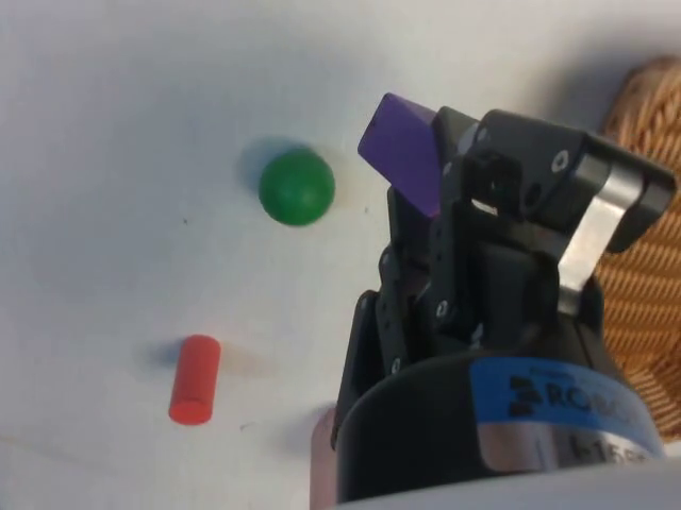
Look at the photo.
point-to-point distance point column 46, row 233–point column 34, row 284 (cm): 5
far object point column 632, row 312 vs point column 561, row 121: point column 632, row 312
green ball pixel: column 297, row 187
